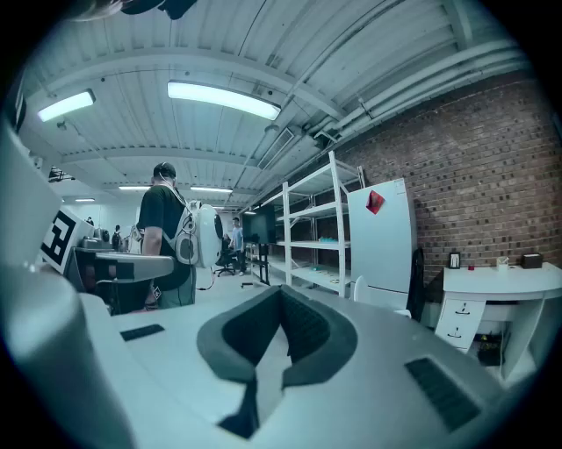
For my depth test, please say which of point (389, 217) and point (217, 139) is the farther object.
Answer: That's point (217, 139).
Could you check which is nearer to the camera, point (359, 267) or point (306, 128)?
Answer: Point (359, 267) is closest.
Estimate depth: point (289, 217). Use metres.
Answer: Roughly 1.96 metres.
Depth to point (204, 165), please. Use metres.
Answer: I'd say 2.82 metres.
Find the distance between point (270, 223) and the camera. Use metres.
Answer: 2.27 metres from the camera.
